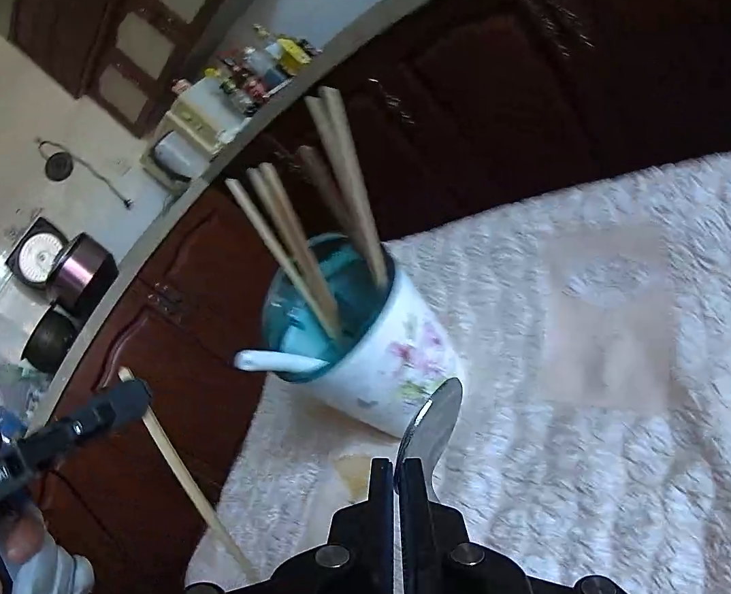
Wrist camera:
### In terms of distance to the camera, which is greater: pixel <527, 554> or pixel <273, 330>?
Pixel <273, 330>

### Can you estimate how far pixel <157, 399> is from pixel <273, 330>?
107.7 centimeters

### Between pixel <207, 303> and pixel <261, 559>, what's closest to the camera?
Pixel <261, 559>

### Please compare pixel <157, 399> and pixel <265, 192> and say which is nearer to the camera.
Pixel <265, 192>

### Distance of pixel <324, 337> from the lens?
33.8 centimeters

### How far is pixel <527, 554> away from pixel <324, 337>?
22.2 centimeters

